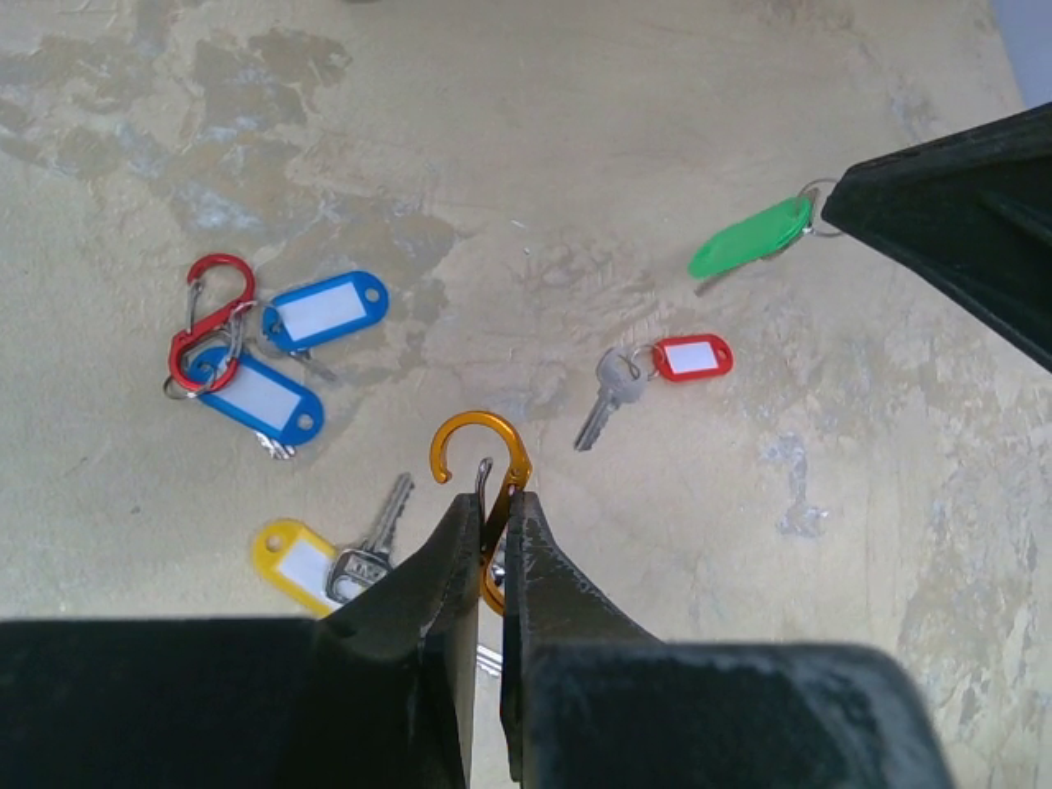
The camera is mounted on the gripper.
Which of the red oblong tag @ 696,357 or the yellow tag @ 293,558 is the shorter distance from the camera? yellow tag
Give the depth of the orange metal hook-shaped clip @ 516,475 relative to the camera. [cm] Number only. 14.3
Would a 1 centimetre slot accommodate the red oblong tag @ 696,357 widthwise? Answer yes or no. no
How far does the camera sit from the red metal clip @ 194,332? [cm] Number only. 21.9
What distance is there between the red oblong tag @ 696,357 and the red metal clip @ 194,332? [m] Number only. 0.217
